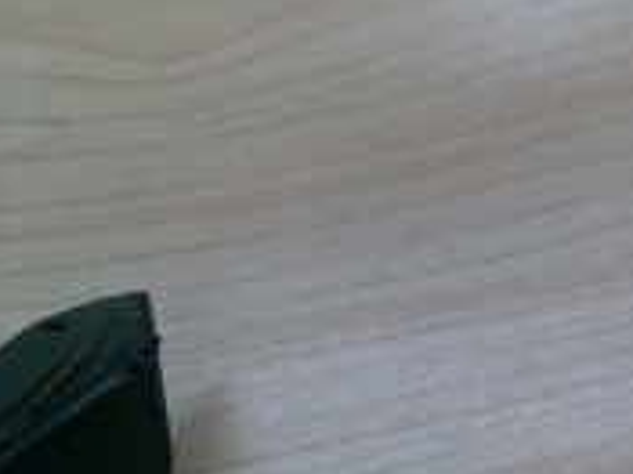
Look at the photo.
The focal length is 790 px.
how far is it the point at x=377, y=12 to the point at x=562, y=218
(1) 5 cm
(2) 3 cm
(1) 5 cm
I need the actual distance from the point at x=450, y=385 to the point at x=179, y=436, not the on-screen one. In centimetres, please. Round it.
3 cm.
Where along the depth axis is the point at x=179, y=436, counting from the camera?
(1) 10 cm
(2) 21 cm
(3) 42 cm
(1) 10 cm
which is deeper the point at x=450, y=385 or the point at x=377, y=12
(1) the point at x=377, y=12
(2) the point at x=450, y=385
(1) the point at x=377, y=12
Is the point at x=110, y=320 nearer the camera than the point at x=247, y=255, or is it the reverse?
(1) the point at x=247, y=255
(2) the point at x=110, y=320
(2) the point at x=110, y=320
Please report the distance between the lens and the point at x=291, y=135.
(1) 2 cm
(2) 7 cm
(3) 4 cm
(4) 12 cm
(4) 12 cm
Quick one: depth of the point at x=562, y=218?
(1) 22 cm
(2) 15 cm
(3) 11 cm
(3) 11 cm
